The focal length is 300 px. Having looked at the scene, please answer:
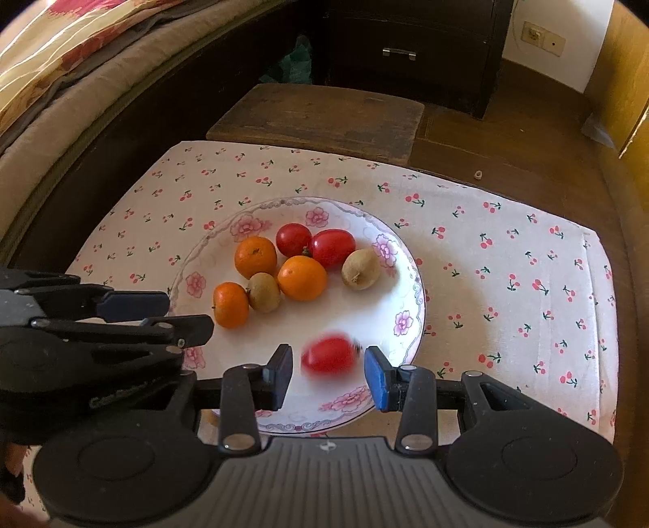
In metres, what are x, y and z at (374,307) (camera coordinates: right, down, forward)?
(0.035, 0.018, 0.222)

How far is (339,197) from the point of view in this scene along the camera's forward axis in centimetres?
28.9

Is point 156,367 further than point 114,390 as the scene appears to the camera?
Yes

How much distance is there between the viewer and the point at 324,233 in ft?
0.745

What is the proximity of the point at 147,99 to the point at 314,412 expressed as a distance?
46.3 centimetres

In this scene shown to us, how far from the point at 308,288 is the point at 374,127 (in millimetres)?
243

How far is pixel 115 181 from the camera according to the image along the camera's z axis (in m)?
0.329

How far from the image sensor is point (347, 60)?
0.706 meters

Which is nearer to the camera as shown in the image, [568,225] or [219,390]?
[219,390]

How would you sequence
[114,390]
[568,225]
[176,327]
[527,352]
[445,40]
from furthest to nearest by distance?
[445,40] > [568,225] > [527,352] > [176,327] > [114,390]

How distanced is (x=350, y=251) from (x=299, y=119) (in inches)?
9.32

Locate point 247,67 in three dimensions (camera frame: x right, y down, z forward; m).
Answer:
(-0.174, -0.466, 0.517)

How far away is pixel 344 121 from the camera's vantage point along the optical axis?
347 mm

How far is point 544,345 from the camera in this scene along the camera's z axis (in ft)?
0.656

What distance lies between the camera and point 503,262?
0.792ft

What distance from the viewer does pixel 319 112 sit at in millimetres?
361

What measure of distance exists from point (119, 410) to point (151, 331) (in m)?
0.062

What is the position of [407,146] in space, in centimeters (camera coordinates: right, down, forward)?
(9.3, -15.9, 32.0)

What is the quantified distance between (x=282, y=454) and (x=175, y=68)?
21.71 inches

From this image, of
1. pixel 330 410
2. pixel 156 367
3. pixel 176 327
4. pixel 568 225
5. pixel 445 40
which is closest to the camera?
pixel 156 367

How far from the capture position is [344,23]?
0.599 meters

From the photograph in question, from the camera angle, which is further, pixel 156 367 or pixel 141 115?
pixel 141 115

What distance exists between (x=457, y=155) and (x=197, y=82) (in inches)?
24.24
